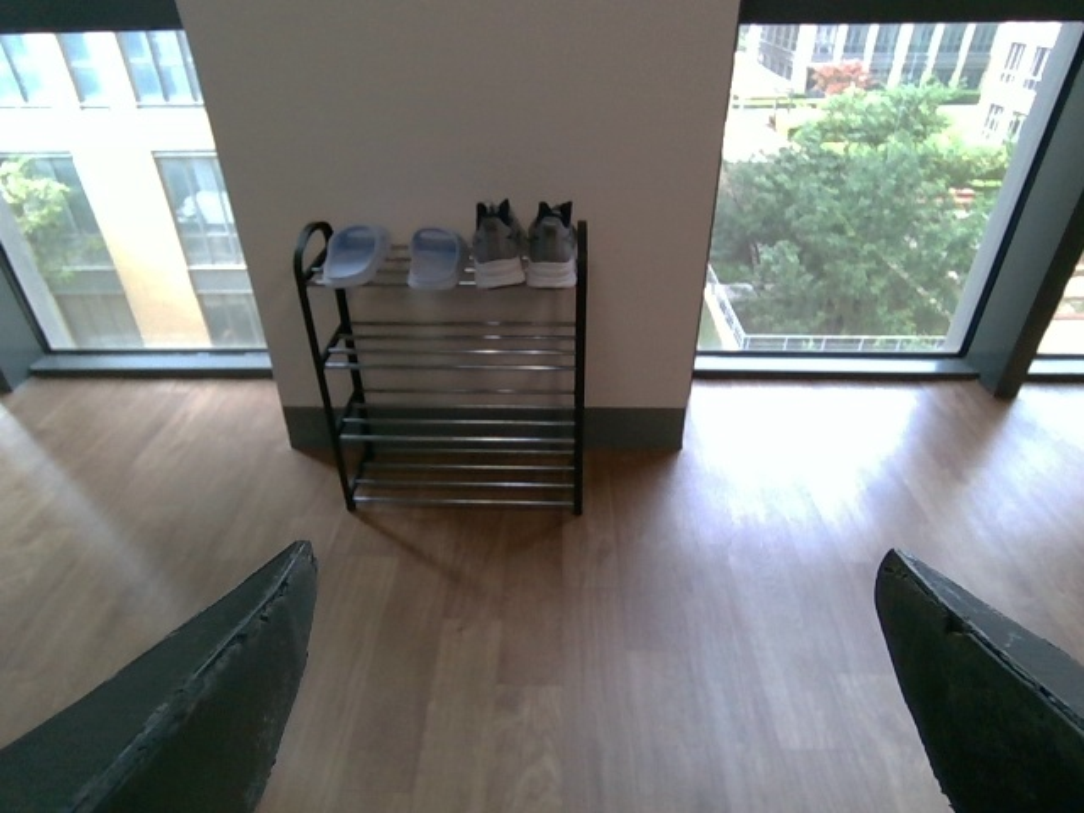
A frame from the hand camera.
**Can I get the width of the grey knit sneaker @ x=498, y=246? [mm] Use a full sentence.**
The grey knit sneaker @ x=498, y=246 is approximately 89 millimetres in width.

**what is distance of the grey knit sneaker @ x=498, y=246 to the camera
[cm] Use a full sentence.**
The grey knit sneaker @ x=498, y=246 has a depth from the camera of 117.2 centimetres.

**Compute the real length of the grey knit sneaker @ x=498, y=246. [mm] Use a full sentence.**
The estimated length of the grey knit sneaker @ x=498, y=246 is 141 millimetres.

